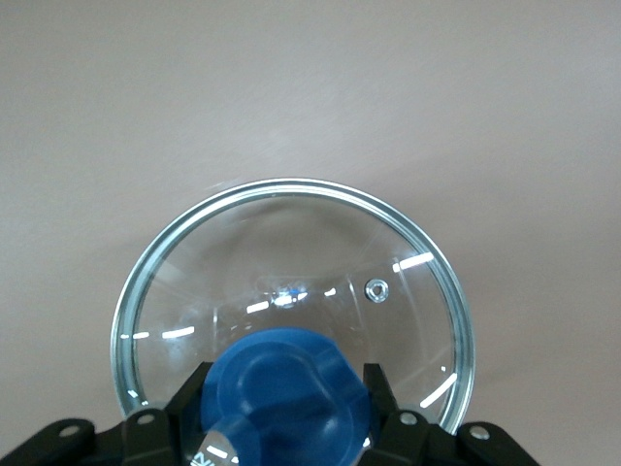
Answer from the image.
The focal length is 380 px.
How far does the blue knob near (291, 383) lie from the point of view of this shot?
13.3 cm
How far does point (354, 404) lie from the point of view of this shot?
13.3 cm
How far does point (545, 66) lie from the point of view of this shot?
25.6 cm
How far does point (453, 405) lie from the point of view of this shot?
18.5 cm
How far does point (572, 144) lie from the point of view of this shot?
26.4 cm
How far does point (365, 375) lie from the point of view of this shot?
14.7 cm
